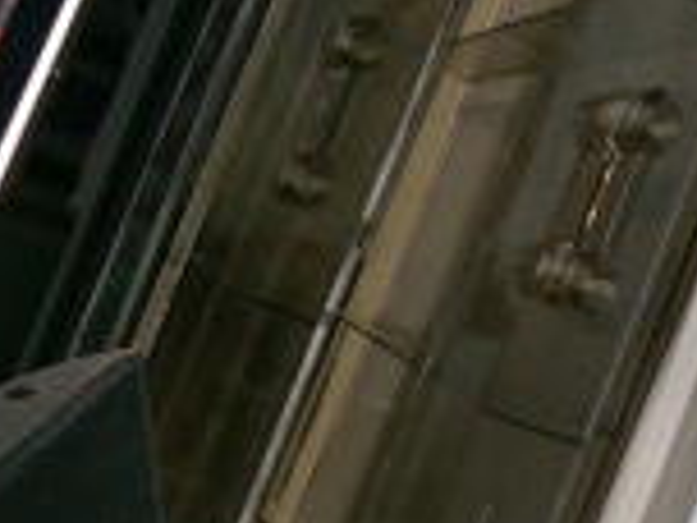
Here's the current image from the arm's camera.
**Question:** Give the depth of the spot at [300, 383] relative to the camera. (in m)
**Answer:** 0.189 metres.

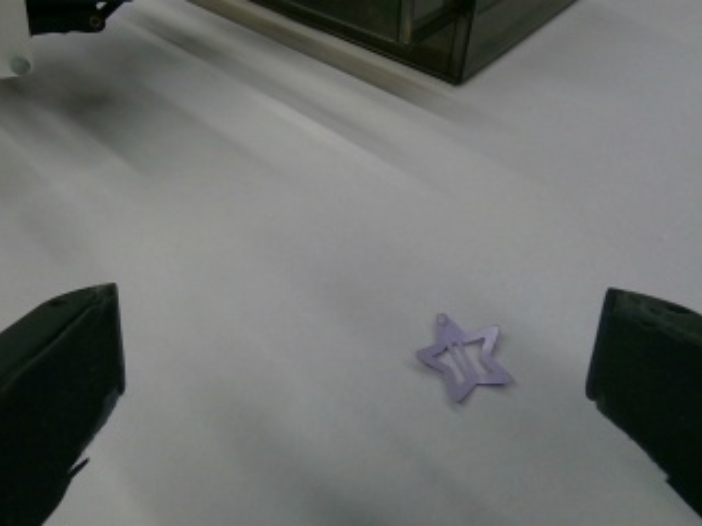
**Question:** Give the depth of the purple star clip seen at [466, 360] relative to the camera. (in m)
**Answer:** 0.155 metres.

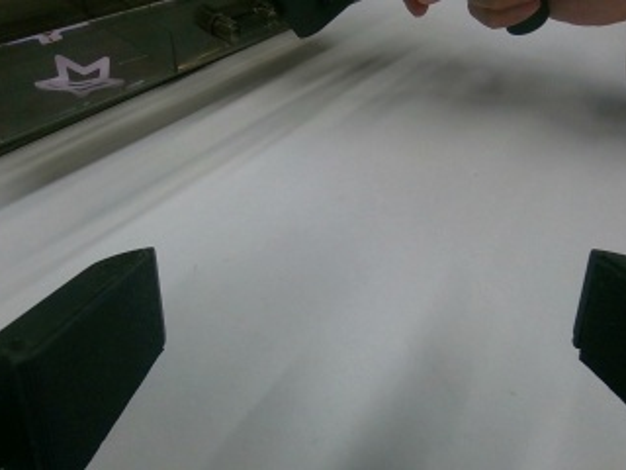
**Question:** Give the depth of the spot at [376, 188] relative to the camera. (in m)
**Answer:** 0.204 metres.

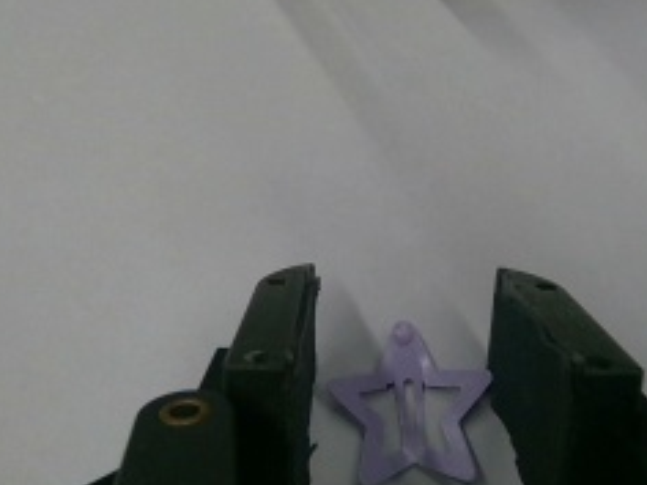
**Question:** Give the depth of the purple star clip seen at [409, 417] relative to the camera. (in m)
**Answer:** 0.104 metres.

